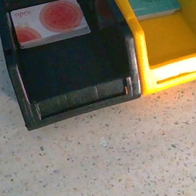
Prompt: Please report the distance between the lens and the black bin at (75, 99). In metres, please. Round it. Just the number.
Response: 0.29

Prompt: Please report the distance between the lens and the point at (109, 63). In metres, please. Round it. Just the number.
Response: 0.35

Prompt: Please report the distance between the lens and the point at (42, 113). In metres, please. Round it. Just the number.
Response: 0.29

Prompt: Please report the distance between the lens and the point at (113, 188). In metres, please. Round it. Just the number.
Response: 0.29

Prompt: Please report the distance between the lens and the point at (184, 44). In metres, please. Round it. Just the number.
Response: 0.38

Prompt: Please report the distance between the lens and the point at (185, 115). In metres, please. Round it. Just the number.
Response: 0.33

